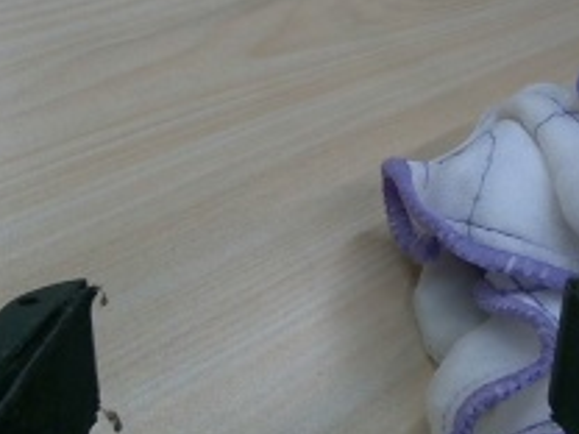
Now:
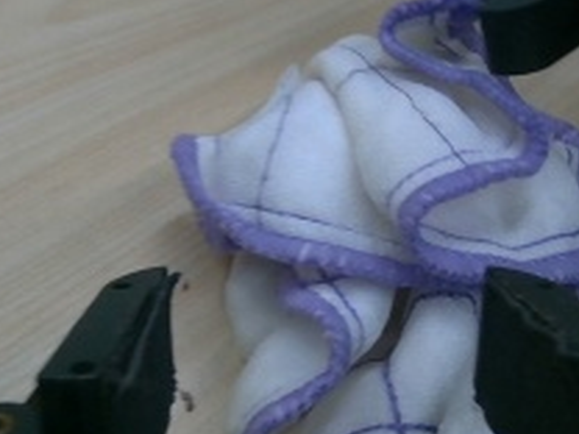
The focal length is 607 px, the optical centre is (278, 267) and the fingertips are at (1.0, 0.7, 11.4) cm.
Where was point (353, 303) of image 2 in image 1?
[551, 310]
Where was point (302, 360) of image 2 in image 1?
[504, 354]
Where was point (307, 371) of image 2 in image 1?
[514, 362]
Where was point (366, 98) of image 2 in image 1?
[565, 138]
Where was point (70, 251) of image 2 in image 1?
[279, 250]
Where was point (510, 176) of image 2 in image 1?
out of view
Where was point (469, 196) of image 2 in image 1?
out of view
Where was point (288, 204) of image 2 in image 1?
[496, 222]
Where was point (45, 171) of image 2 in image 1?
[257, 181]
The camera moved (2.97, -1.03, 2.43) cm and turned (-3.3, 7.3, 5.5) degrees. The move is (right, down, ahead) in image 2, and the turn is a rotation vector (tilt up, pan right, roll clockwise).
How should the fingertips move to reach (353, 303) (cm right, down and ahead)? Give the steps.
Match in image 1: (551, 310)
Lens distortion: small
With the camera's turn undone = (551, 310) rotated by (3.3, -7.3, -5.5) degrees = (463, 252)
Parallax in x = 463 - 353 = 110 px
Pixels from centre = 463 - 278 = 185 px
Depth = (focal length × move right - pixels from centre × move ahead) / parallax = (607 × 2.97 - 185 × 2.43) / 110 = (1802.79 - 449.55) / 110 = 1353.24 / 110 = 12.3 cm
Right of the camera = (x - centre x) × depth / focal length = (353 - 278) × 12.3 / 607 = 1.5 cm
Down from the camera = (y - centre y) × depth / focal length = (303 - 267) × 12.3 / 607 = 0.7 cm
From the fingertips = (right, down, depth) - fingertips = (1.5, 0.7, 12.3) - (1.0, 0.7, 11.4) = (0.5, 0.0, 0.9) cm
Would the fingertips close on that exact spot? maybe
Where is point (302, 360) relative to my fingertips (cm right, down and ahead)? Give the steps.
Match in image 1: (504, 354)
Lens distortion: small
With the camera's turn undone = (504, 354) rotated by (3.3, -7.3, -5.5) degrees = (424, 299)
Parallax in x = 424 - 302 = 122 px
Pixels from centre = 424 - 278 = 146 px
Depth = (focal length × move right - pixels from centre × move ahead) / parallax = (607 × 2.97 - 146 × 2.43) / 122 = (1802.79 - 354.78) / 122 = 1448.01 / 122 = 11.9 cm
Right of the camera = (x - centre x) × depth / focal length = (302 - 278) × 11.9 / 607 = 0.5 cm
Down from the camera = (y - centre y) × depth / focal length = (360 - 267) × 11.9 / 607 = 1.8 cm
From the fingertips = (right, down, depth) - fingertips = (0.5, 1.8, 11.9) - (1.0, 0.7, 11.4) = (-0.5, 1.1, 0.5) cm
Would the fingertips close on that exact spot? maybe
